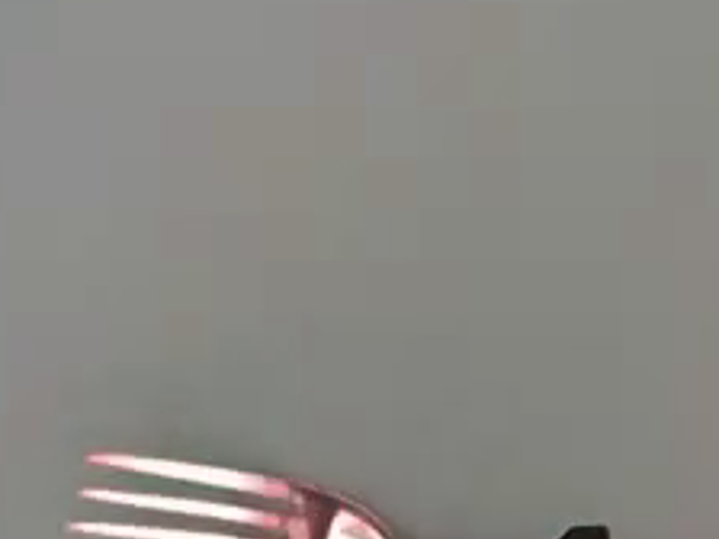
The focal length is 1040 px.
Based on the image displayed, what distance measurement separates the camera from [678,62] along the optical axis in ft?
0.762

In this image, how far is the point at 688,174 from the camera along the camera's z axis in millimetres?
232

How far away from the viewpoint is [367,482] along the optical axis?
8.92 inches

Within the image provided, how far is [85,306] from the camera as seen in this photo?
0.732 ft

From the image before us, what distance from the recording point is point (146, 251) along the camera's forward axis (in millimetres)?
224

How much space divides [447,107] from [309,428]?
0.245ft

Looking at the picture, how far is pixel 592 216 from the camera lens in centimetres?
23.1

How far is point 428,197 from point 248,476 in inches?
2.77

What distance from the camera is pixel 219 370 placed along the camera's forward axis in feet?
0.738

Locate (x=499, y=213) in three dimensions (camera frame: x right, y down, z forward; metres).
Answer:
(0.031, -0.012, 0.229)

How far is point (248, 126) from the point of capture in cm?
22.6

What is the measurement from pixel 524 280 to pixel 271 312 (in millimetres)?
55

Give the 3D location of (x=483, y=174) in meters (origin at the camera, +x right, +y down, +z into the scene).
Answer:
(0.027, -0.020, 0.229)

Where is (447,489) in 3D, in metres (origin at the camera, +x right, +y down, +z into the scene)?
(0.019, 0.048, 0.228)

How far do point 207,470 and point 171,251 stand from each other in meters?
0.045

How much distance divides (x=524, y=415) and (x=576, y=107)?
0.069 metres

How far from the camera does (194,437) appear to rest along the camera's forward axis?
0.736 ft

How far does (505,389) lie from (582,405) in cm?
1.8
